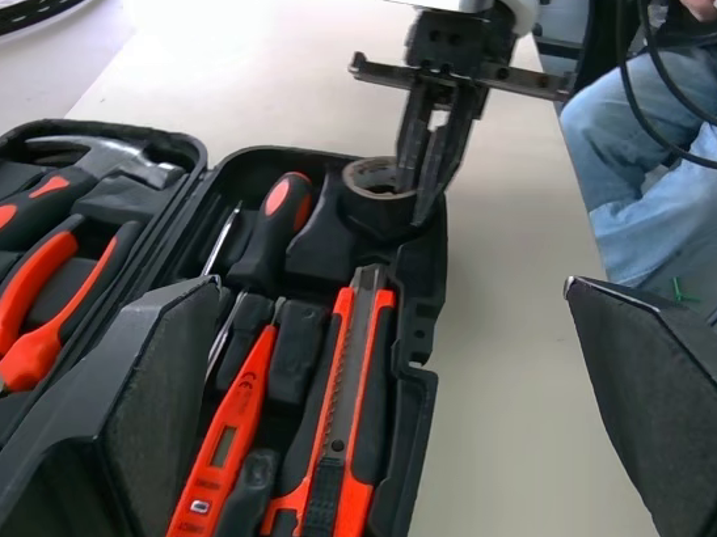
1. Determine the distance from the tape roll at <379, 190> to the point at <32, 210>. Round it.
19 centimetres.
2. Please tell me the depth of the tape roll at <379, 190> as seen from the camera. Round it.
30 centimetres.
3. What depth would a depth sensor at the camera report for the point at <32, 210>? Round it.
28 centimetres.
4. is the point at <215, 261> closer than 10 centimetres to the camera
Reply YES or NO.
NO.
5. What distance is the point at <413, 47> from the camera at? Round it.
25 centimetres.
6. Looking at this photo, is the point at <387, 362> or the point at <174, 305> farther from where the picture was taken?
The point at <387, 362>.
